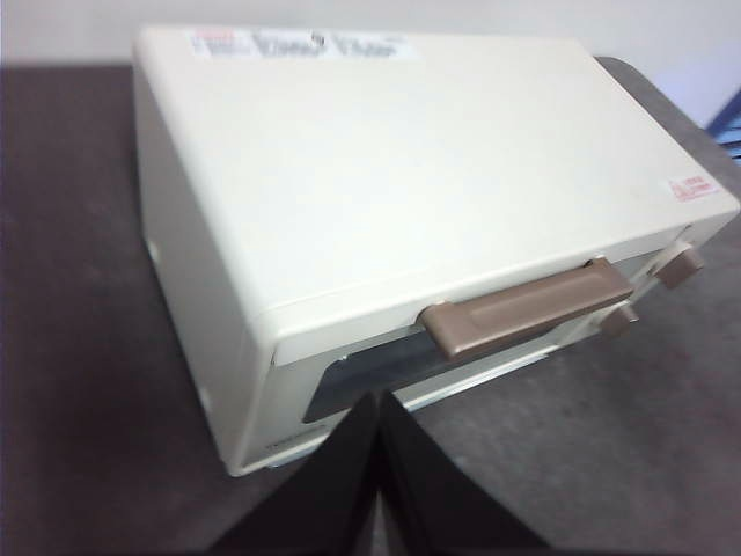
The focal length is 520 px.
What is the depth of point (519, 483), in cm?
42.3
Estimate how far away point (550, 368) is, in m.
0.507
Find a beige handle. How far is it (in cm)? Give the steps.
Position in the image: (471, 327)
Endpoints: (521, 285), (534, 333)
Span in pixels = √((534 − 521)² + (333 − 285)²) = 50 px
Real span ≈ 2.6 cm
Distance = focal length × real span ÷ span in pixels = 520 × 2.6 ÷ 50 = 27.0 cm
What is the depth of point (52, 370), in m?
0.372
